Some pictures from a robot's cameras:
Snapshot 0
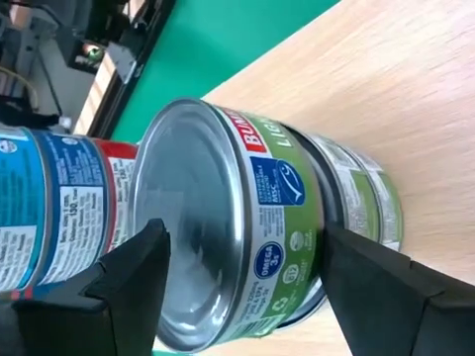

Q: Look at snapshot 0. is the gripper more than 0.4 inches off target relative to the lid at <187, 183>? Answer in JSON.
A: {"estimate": true}
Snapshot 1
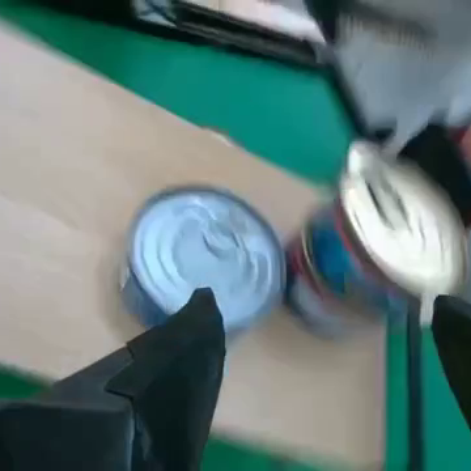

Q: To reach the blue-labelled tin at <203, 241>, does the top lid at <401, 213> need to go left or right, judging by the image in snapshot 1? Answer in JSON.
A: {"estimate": "left"}
